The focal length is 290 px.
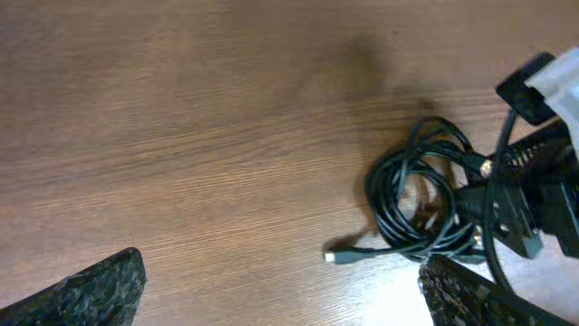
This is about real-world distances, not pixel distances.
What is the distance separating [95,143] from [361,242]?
0.847ft

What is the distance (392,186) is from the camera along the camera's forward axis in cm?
29.1

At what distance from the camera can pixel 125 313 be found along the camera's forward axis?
0.084 metres

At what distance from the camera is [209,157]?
267mm

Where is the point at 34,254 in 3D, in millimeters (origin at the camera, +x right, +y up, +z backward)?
(-204, -73, -232)

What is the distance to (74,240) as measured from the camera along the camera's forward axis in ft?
0.784

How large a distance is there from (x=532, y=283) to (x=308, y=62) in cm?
35.3

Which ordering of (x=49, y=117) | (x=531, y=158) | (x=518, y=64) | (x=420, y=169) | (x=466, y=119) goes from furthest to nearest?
(x=518, y=64), (x=466, y=119), (x=420, y=169), (x=49, y=117), (x=531, y=158)

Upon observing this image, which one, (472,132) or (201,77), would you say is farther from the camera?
(472,132)

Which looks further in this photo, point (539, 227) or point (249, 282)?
point (249, 282)

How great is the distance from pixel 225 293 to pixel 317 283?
0.282ft

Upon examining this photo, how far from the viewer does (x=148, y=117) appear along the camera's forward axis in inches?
10.17

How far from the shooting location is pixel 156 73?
26.2 cm

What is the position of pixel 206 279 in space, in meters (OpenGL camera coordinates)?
(-0.074, -0.102, -0.258)

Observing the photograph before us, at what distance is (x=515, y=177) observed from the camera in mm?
202

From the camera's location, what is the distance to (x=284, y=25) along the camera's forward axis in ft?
0.956

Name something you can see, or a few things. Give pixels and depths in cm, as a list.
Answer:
- small silvery plug [336,258]: 28.3 cm

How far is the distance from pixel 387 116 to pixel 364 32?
0.093m
